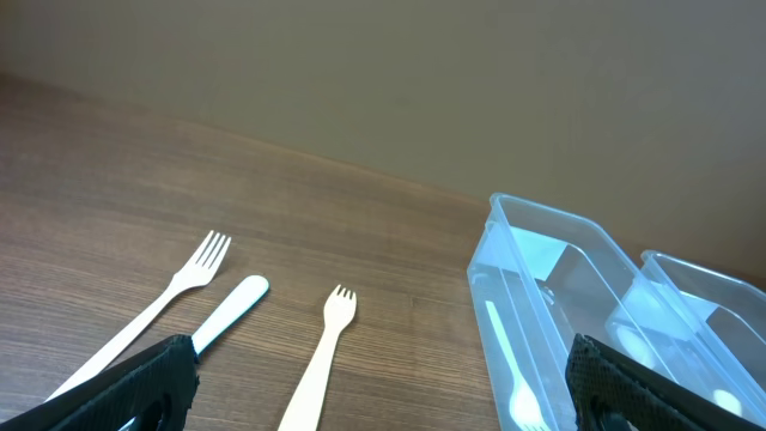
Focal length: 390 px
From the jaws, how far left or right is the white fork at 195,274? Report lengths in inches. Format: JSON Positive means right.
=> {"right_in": -6.3}
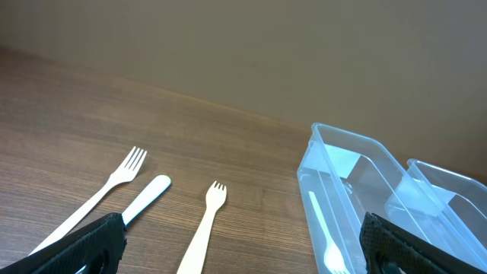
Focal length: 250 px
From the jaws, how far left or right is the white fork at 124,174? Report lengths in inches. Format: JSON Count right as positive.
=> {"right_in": -6.3}
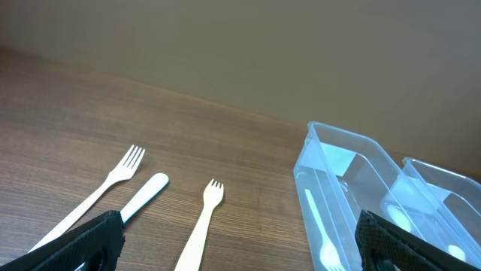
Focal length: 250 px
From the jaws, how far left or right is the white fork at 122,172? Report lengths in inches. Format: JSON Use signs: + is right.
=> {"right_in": -6.3}
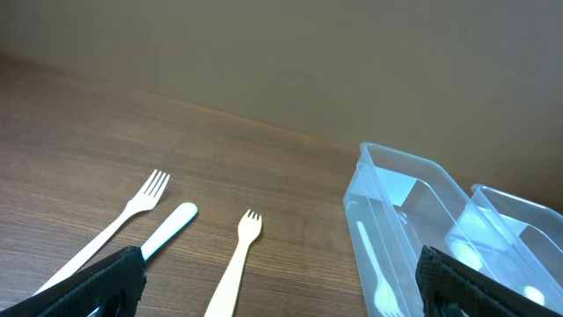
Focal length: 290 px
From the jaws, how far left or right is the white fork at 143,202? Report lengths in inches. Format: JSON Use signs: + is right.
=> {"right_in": -6.3}
